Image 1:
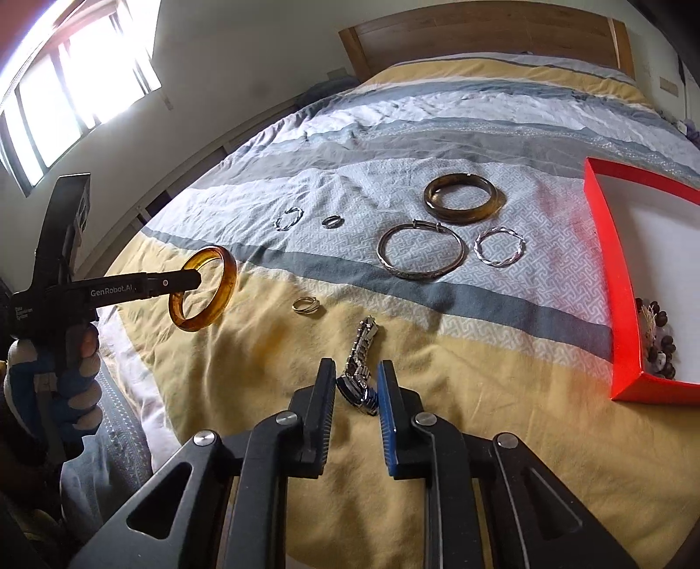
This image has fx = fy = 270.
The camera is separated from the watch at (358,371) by 143 mm.
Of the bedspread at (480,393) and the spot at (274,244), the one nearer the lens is the bedspread at (480,393).
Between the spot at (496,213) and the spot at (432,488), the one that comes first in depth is the spot at (432,488).
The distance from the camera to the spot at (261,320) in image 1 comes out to 206 mm.
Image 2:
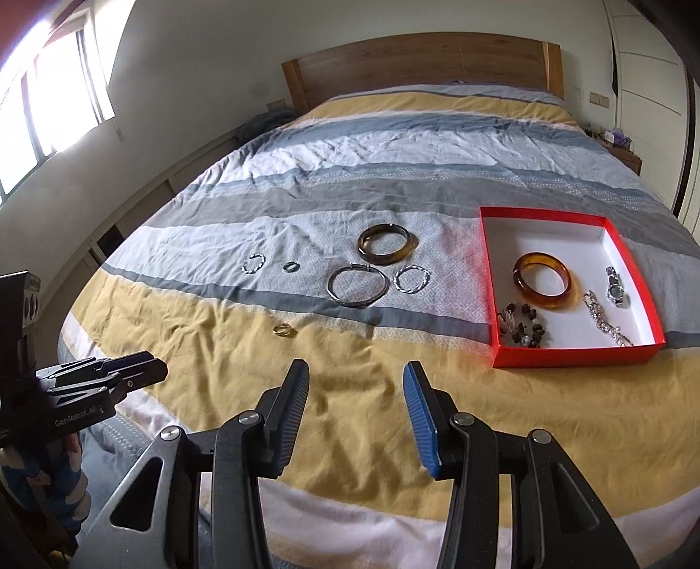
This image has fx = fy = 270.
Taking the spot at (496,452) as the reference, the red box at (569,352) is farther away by 107 mm.
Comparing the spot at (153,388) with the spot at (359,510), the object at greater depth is the spot at (153,388).
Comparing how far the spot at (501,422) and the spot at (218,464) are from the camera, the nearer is the spot at (218,464).
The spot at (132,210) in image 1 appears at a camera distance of 988 mm.
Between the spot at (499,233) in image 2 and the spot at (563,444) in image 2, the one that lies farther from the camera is the spot at (499,233) in image 2.
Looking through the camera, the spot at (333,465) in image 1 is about 120 mm away.
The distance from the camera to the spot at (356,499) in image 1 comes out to 105 mm.
